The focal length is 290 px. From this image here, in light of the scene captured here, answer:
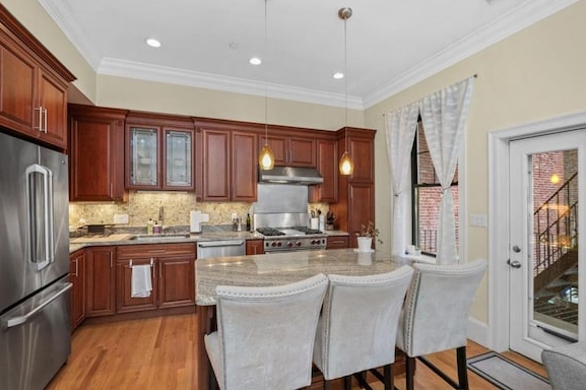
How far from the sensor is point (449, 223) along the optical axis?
3259 mm

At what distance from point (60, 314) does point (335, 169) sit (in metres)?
3.79

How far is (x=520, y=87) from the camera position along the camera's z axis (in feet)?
8.72

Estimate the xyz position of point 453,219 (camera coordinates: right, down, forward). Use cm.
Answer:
(178, 28, 326)

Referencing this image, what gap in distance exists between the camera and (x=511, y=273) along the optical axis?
284cm

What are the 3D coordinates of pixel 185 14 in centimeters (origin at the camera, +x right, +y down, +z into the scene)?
(-103, -173, 277)

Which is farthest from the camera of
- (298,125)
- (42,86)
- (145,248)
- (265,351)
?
(298,125)

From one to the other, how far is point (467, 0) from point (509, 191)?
5.83 feet

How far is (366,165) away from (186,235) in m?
2.90

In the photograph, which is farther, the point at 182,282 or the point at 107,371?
the point at 182,282

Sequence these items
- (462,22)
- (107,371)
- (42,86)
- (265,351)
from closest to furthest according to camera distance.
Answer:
(265,351) → (42,86) → (107,371) → (462,22)

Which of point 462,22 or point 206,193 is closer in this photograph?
point 462,22

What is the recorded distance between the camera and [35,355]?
1.94m

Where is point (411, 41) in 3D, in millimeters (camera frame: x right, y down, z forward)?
(1315, -1706, 3239)

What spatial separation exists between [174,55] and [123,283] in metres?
2.83

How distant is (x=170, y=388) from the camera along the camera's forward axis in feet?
7.31

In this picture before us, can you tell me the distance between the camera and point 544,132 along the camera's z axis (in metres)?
2.53

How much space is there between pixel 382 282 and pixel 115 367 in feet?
8.12

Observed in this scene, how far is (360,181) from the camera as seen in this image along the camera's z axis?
4.59 m

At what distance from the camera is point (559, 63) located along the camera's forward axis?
2393 mm

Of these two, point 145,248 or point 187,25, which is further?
point 145,248

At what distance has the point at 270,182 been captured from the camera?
14.3 feet

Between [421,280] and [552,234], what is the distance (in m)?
1.77
